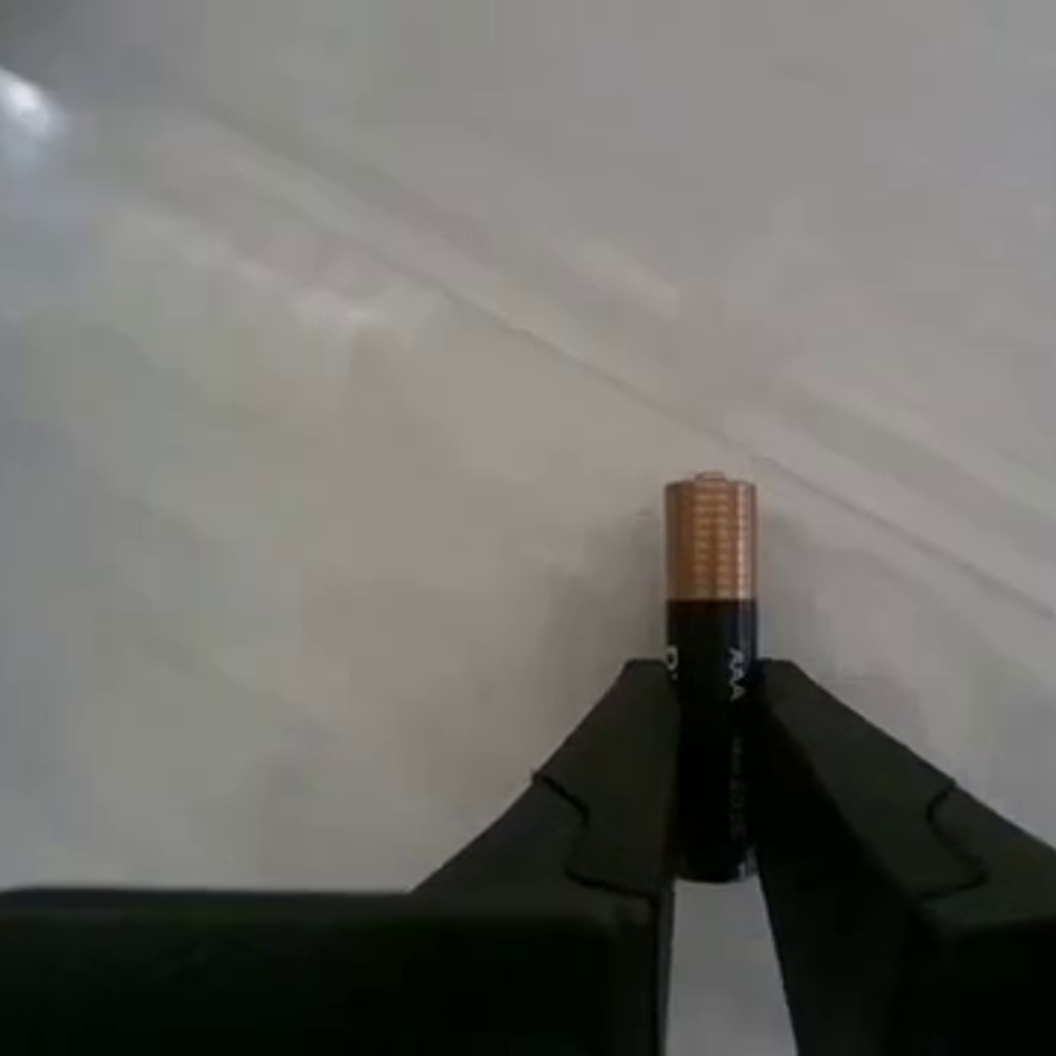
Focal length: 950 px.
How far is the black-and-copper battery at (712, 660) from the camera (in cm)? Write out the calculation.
Real size: about 4.2 cm
Endpoints: (709, 473), (716, 881)
Apparent size = sqrt((716 - 709)^2 + (881 - 473)^2) = 408 px
Distance from the camera = focal length * real size / apparent size = 950 * 4.2 / 408 = 9.8 cm
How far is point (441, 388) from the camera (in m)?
0.122
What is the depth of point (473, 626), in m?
0.120
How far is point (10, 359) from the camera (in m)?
0.126
